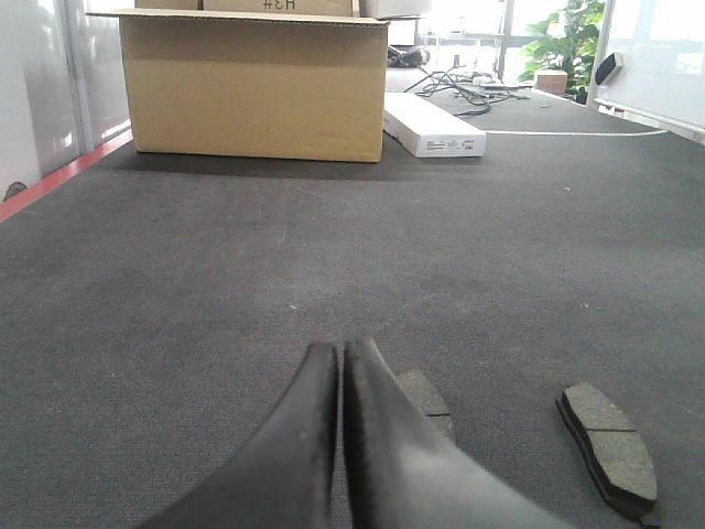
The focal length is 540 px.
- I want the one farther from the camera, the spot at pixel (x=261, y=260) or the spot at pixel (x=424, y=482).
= spot at pixel (x=261, y=260)
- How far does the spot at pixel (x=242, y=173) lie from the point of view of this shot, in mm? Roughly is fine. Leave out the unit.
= 907
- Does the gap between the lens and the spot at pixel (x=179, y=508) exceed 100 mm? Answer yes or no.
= no
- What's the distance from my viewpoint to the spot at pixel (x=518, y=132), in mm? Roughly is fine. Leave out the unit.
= 1320
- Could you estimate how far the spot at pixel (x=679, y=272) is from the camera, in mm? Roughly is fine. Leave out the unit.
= 597
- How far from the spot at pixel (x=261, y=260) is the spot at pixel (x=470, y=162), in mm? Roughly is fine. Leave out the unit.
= 572
